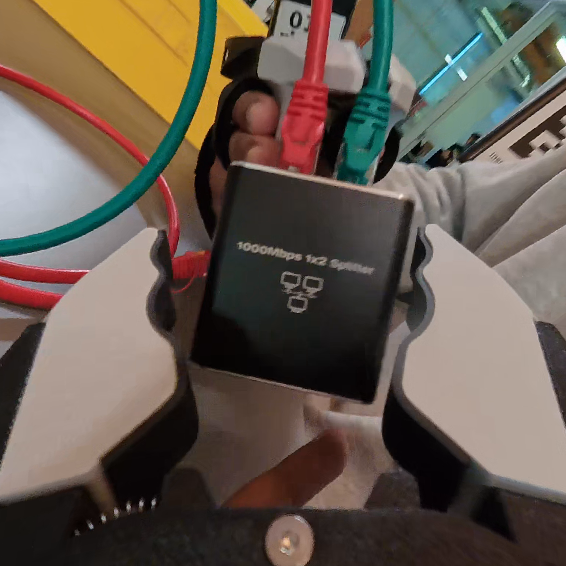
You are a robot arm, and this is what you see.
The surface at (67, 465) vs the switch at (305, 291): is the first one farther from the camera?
no
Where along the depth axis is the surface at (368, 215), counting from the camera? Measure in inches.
3.8 inches
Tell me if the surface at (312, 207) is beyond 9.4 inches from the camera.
no
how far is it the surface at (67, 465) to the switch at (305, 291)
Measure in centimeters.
5.8 centimeters
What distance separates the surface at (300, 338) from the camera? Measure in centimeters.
10.2 centimeters
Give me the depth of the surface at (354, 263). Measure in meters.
0.099 meters
